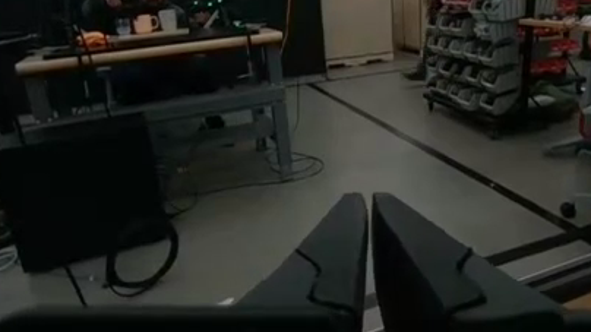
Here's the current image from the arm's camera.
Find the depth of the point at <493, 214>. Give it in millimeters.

roughly 2096 mm

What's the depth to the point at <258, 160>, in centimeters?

roughly 303.4 cm

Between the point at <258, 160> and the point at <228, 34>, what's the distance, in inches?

roughly 33.8 in

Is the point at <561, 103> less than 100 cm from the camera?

nope

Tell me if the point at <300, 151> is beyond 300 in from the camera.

nope

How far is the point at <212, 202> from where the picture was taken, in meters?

roughly 2.575 m

